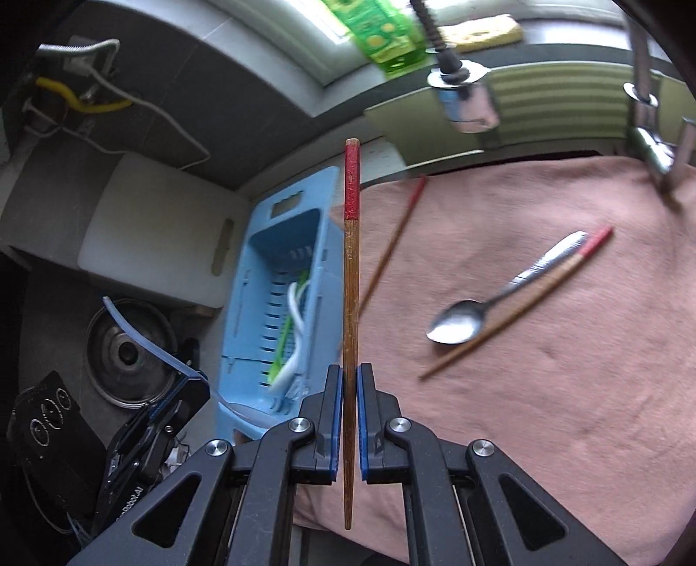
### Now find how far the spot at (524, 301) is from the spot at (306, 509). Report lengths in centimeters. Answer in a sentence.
distance from the spot at (306, 509) to the spot at (524, 301) is roughly 35.4 centimeters

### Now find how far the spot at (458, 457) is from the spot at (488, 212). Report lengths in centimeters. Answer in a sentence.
distance from the spot at (488, 212) to the spot at (458, 457) is roughly 22.4 centimeters

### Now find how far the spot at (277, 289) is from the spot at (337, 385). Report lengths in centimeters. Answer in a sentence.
distance from the spot at (337, 385) to the spot at (277, 289) is roughly 33.6 centimeters

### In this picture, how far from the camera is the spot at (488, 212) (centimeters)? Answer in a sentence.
The depth of the spot at (488, 212) is 22.0 centimeters.

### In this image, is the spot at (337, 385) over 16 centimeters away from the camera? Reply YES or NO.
NO

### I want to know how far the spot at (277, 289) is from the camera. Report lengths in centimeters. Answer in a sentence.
The spot at (277, 289) appears at a camera distance of 42.0 centimeters.

